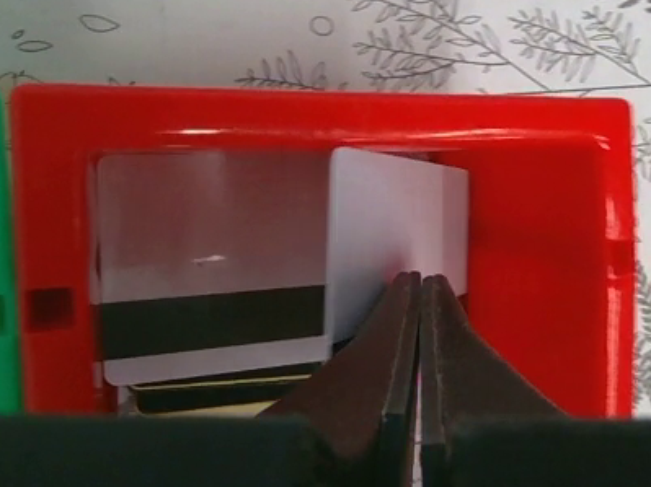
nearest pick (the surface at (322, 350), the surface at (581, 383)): surface at (581, 383)
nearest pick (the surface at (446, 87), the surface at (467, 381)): surface at (467, 381)
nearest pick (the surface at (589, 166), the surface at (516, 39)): surface at (589, 166)
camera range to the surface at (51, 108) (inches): 4.6
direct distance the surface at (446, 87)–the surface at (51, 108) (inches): 5.1
